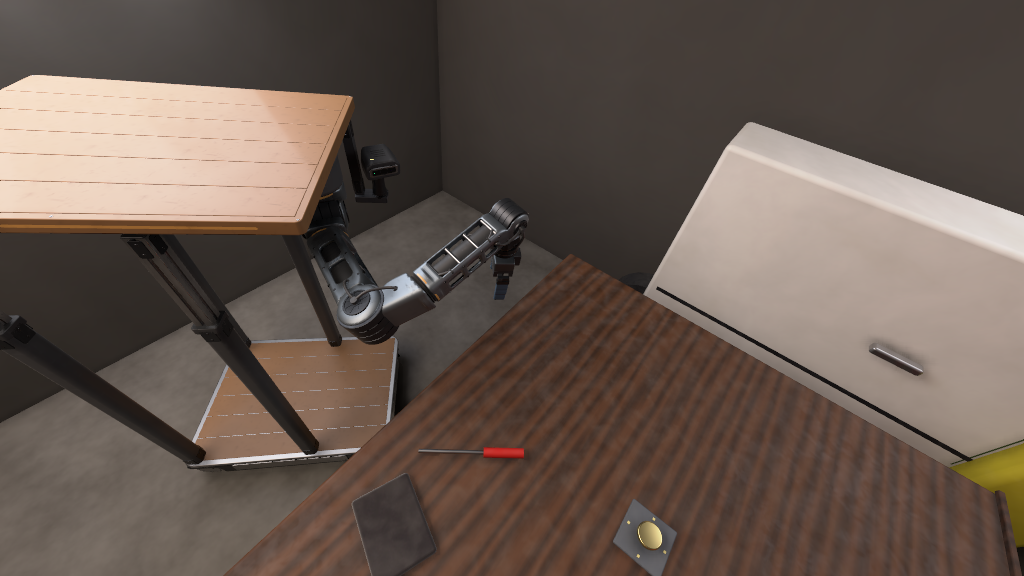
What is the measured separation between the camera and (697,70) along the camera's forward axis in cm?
154.8

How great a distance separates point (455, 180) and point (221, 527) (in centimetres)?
239.9

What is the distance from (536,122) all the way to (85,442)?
102.02 inches

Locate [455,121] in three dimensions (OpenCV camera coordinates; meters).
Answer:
(-0.393, -1.158, 2.552)

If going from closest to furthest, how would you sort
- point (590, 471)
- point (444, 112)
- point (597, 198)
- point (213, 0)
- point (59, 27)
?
point (590, 471) < point (59, 27) < point (213, 0) < point (597, 198) < point (444, 112)

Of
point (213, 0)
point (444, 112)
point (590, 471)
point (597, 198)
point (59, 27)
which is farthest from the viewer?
point (444, 112)

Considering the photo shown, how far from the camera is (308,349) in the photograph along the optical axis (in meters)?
1.778

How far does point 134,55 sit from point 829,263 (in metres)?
2.542

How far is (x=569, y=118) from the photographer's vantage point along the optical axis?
2.019 m

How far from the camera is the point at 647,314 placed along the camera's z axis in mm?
1313

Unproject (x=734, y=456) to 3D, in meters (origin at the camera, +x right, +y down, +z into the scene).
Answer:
(0.604, 0.457, 0.996)

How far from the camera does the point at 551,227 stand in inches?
99.76

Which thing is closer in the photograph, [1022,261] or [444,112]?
[1022,261]

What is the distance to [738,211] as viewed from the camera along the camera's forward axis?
1.336 m

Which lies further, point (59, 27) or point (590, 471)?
point (59, 27)

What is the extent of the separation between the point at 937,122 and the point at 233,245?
2.987 m

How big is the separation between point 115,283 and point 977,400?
3.312m

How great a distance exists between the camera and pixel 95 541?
1.324 meters

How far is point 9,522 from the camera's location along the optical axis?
1.333 m

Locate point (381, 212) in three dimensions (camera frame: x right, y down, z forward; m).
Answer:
(-0.939, -0.543, 2.642)

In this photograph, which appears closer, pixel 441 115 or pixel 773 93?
pixel 773 93

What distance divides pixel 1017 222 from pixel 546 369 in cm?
146.6

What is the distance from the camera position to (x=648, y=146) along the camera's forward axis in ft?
6.036
